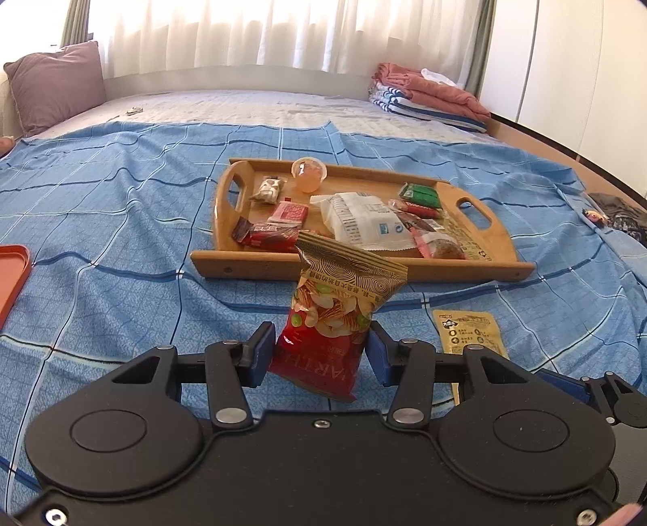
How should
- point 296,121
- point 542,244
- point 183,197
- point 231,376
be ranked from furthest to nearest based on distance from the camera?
point 296,121 > point 542,244 > point 183,197 > point 231,376

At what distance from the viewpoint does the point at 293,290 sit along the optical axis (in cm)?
25.2

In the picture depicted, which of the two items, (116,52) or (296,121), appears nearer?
(296,121)

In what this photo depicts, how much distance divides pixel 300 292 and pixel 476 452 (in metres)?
0.11

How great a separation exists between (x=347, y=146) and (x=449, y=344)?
0.51 meters

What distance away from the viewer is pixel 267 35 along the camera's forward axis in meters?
1.23

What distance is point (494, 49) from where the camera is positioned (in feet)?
3.85

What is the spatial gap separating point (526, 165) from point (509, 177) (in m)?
0.32

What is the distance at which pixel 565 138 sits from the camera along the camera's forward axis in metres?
0.88

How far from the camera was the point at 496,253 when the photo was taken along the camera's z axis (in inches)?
13.21

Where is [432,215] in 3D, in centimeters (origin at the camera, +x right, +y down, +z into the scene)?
(15.1, -5.5, 39.2)

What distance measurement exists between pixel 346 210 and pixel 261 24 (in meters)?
1.47

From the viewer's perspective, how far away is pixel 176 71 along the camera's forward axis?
1246 mm

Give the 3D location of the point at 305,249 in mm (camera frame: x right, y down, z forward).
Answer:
(-8, -3, 152)

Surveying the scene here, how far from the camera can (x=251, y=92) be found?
1308 millimetres

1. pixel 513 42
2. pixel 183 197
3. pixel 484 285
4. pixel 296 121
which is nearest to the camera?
pixel 484 285

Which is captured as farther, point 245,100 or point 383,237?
point 245,100

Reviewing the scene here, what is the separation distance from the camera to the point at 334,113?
3.395ft

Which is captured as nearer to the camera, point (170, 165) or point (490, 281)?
point (490, 281)

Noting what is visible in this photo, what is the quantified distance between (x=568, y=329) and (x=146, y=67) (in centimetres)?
187.3

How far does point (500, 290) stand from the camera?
29.4cm

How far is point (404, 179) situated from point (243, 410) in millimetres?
478

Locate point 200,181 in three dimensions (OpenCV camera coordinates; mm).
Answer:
(-165, -100, 378)
